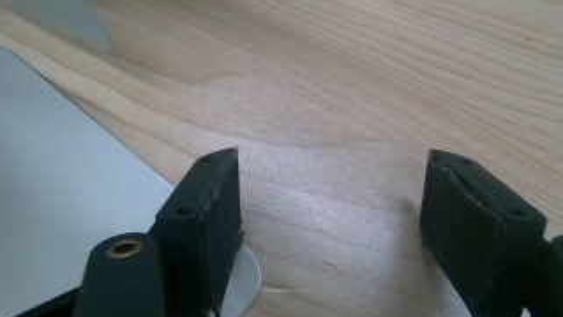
From the lens, the grey panel at (23, 187) is about 11.8 centimetres away.
The worktop at (459, 62) has a depth from the camera of 13.8 centimetres.
Between pixel (43, 22) and pixel (253, 143), the greater distance from the camera belongs to pixel (43, 22).
The camera's distance to pixel (427, 118) is greater than its distance to pixel (473, 236) by 5.5 centimetres.
